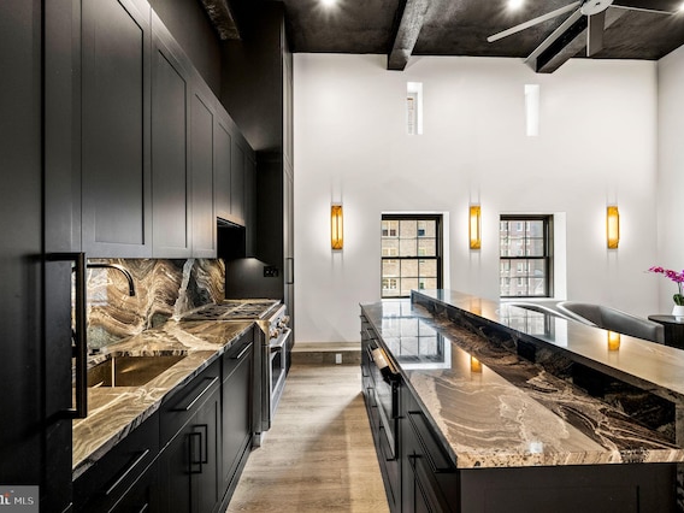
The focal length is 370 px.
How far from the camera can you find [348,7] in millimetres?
4265

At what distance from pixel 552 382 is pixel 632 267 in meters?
5.49

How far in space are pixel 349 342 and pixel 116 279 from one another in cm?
364

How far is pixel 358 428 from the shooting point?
304 centimetres

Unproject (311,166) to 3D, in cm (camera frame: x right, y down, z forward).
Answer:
(-43, -127, 529)

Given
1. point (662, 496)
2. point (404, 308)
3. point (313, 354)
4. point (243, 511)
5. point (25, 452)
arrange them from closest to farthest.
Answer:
point (25, 452) → point (662, 496) → point (243, 511) → point (404, 308) → point (313, 354)

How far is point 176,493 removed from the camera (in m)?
1.37

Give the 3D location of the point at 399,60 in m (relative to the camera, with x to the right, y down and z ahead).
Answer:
(0.78, -2.67, 5.10)

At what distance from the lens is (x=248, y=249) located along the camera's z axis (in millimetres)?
3903

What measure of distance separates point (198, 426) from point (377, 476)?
133 cm

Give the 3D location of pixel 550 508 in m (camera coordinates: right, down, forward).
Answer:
(0.52, 0.63, 0.93)

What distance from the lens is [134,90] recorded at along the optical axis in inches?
65.0

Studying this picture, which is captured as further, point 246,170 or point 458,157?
point 458,157

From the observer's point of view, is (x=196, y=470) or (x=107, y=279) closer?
(x=196, y=470)

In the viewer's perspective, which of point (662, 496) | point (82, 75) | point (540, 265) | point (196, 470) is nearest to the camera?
point (662, 496)

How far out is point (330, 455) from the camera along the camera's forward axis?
2629 millimetres

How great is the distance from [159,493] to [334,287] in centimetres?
413

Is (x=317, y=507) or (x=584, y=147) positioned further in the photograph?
(x=584, y=147)

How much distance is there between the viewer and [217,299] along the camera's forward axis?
13.1 feet

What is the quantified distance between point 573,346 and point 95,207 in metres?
1.85

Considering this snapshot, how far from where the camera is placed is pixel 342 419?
3190mm

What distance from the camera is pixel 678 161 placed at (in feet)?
17.4

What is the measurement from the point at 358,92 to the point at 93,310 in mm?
4555
